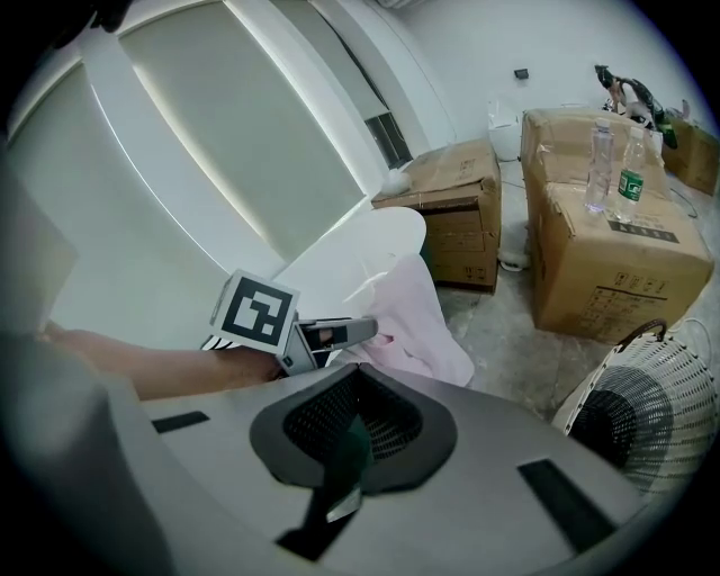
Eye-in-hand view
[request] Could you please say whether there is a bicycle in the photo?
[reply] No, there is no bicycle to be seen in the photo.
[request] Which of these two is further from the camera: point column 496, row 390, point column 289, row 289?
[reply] Point column 496, row 390 is deeper.
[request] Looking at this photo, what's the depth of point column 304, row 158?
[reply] Roughly 33.3 in.
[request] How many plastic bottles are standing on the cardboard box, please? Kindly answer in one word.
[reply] Two
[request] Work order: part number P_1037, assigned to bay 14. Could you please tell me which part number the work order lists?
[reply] The work order lists part number P_1037.
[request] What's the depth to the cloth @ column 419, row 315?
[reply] Maybe 10.9 in.
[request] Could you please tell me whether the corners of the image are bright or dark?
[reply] The corners of the image are dark.
